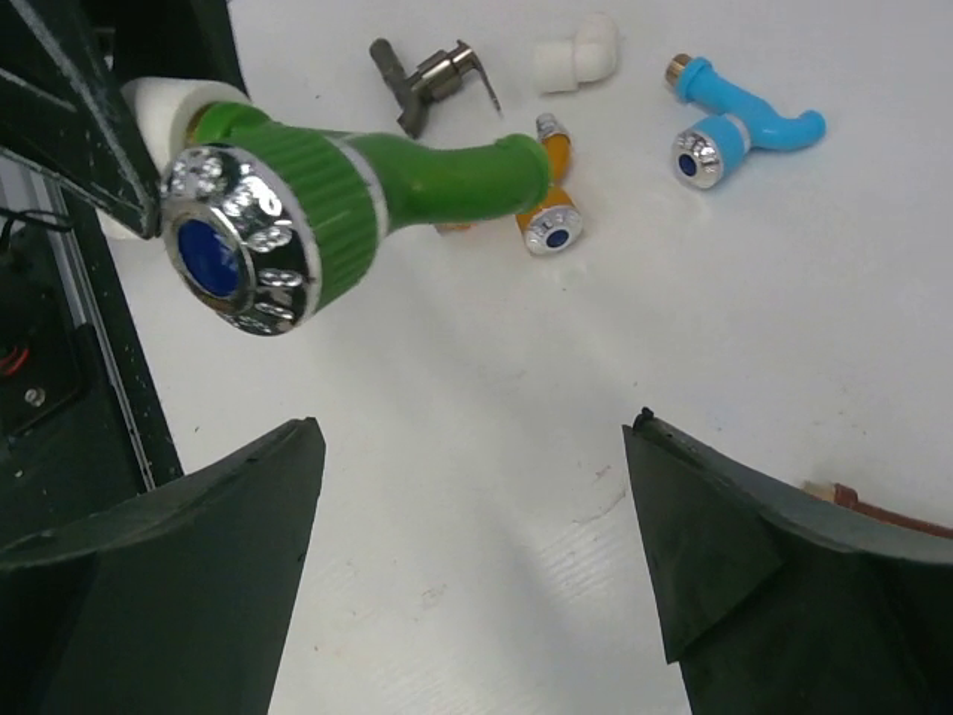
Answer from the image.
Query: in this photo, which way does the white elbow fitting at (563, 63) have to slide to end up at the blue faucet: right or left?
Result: Right.
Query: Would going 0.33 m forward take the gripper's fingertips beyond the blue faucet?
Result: Yes.
